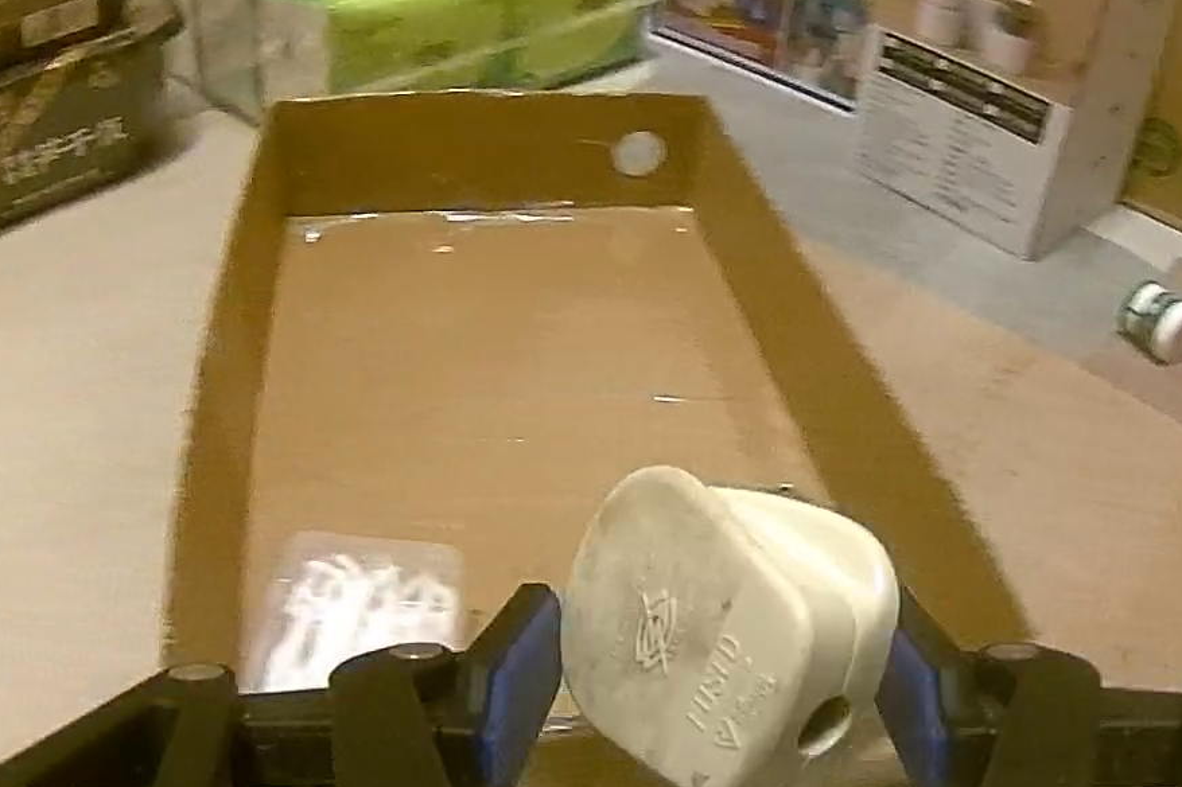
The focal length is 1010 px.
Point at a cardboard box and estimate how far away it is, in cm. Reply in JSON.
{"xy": [1025, 4], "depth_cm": 46.7}
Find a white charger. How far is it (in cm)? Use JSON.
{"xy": [726, 618], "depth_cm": 12.7}
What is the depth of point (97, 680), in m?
0.25
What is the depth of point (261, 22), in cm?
48.4
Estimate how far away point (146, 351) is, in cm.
36.9
